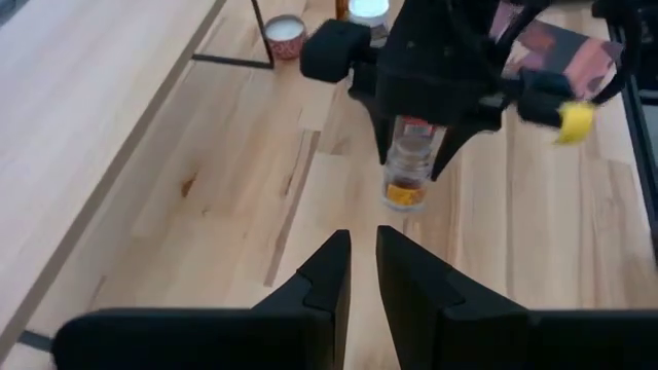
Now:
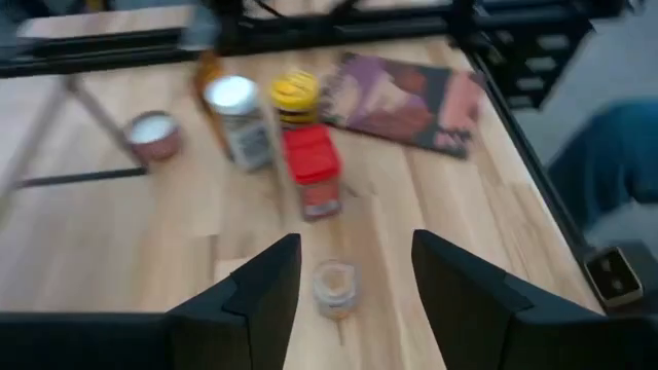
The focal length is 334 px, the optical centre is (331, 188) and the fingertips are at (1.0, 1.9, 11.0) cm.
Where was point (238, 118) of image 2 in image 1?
[366, 30]
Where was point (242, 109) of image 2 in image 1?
[372, 21]
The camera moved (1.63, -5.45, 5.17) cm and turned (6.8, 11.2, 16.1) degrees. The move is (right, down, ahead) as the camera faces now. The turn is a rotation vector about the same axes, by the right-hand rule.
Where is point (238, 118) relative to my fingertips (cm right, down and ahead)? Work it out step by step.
Same point in image 1: (366, 30)
Lens distortion: small
Without the rotation = (366, 30) rotated by (-6.8, -11.2, -16.1) degrees = (263, 80)
Shift in y = 80 - 118 = -38 px
Pixels from centre = 80 - 188 = -108 px
Depth = (focal length * move down - pixels from centre * move ahead) / shift = (334 * (-5.45) - (-108) * 5.17) / (-38) = (-1820.3 - (-558.36)) / (-38) = -1261.94 / (-38) = 33.2 cm
Right of the camera = (x - centre x) * depth / focal length = (238 - 331) * 33.2 / 334 = -9.2 cm
Down from the camera = (y - centre y) * depth / focal length = (118 - 188) * 33.2 / 334 = -7.0 cm
Offset = (right, down, depth) - fingertips = (-9.2, -7.0, 33.2) - (1.0, 1.9, 11.0) = (-10.2, -8.9, 22.2) cm
Would the fingertips close on that exact spot? no
